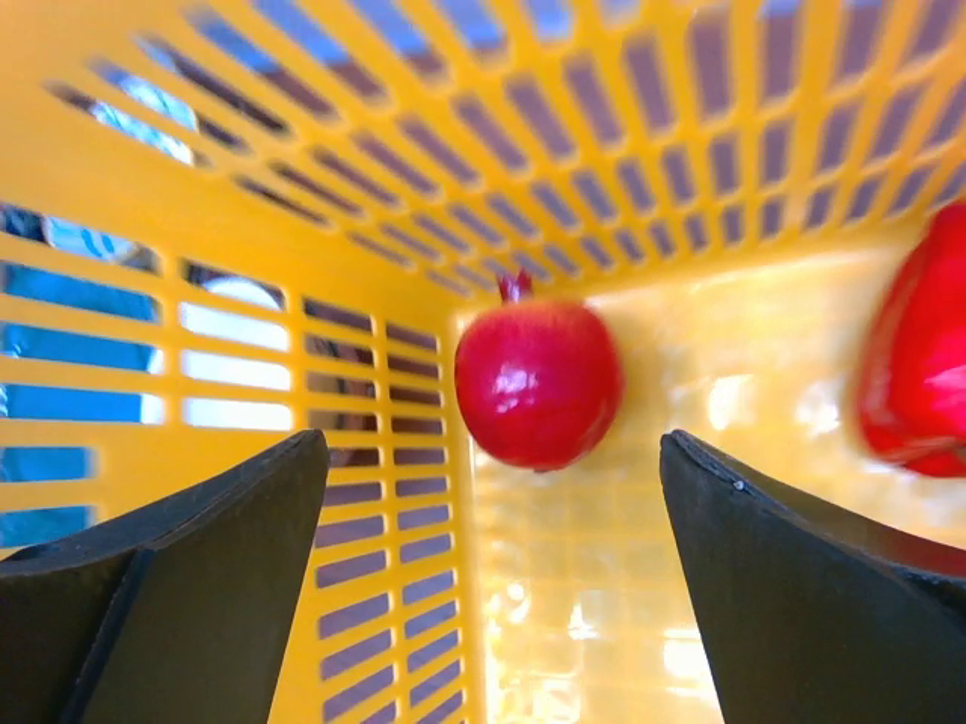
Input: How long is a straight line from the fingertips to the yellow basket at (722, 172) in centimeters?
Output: 12.3 cm.
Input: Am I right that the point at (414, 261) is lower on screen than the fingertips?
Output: No.
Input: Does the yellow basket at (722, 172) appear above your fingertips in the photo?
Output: Yes.
